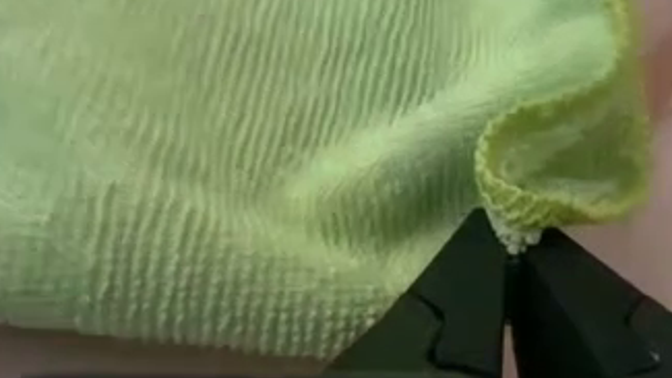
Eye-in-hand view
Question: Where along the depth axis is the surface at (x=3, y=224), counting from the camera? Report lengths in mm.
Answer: Approx. 104 mm.

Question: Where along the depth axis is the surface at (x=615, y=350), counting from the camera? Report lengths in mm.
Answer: Approx. 61 mm.

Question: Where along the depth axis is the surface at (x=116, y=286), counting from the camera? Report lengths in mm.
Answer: Approx. 107 mm.

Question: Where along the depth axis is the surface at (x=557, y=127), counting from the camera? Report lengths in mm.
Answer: Approx. 104 mm.

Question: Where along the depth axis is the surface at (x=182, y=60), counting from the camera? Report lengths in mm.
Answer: Approx. 116 mm.

